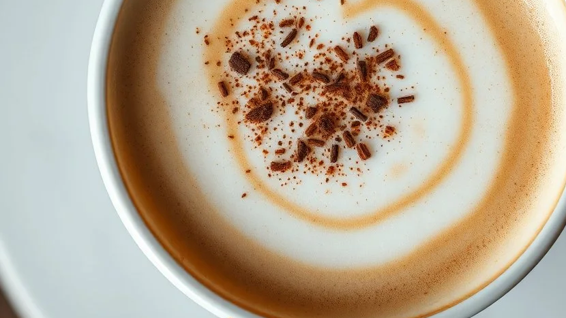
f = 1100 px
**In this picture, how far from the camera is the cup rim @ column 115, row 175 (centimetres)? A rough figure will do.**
19 centimetres

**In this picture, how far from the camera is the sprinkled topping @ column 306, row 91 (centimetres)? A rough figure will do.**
20 centimetres

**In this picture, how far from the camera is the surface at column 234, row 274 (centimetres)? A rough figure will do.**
20 centimetres

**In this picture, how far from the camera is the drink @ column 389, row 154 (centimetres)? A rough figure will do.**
20 centimetres

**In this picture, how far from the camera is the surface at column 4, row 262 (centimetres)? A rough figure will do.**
22 centimetres

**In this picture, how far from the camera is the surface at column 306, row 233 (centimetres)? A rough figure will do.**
20 centimetres

